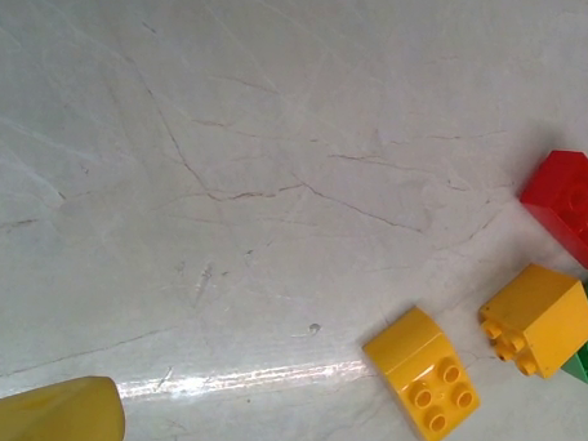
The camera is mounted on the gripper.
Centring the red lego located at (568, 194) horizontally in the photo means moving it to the left.
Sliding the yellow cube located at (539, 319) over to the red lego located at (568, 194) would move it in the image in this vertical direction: up.
